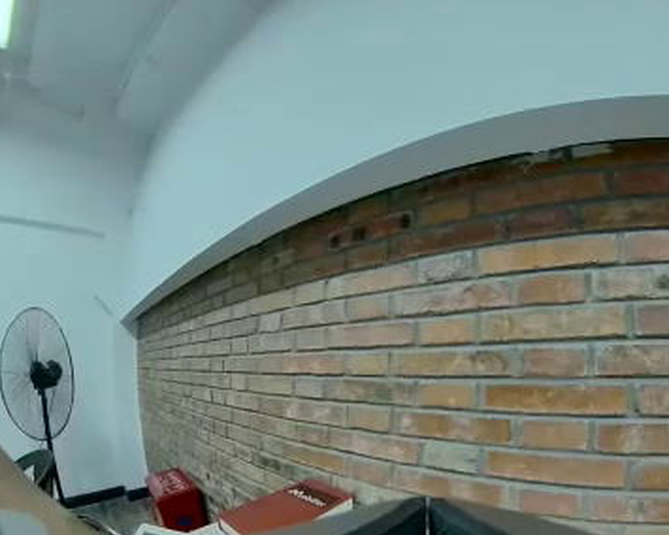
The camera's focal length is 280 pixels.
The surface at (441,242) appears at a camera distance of 50.6 cm.
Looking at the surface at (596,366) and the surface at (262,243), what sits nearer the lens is the surface at (596,366).
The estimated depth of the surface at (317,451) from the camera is 60.0 cm.
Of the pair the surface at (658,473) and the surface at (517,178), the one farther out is the surface at (517,178).
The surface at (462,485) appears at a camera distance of 35.0 cm.
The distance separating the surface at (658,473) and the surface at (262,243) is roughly 107.5 cm.
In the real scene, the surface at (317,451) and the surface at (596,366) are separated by 61.6 cm, point to point.
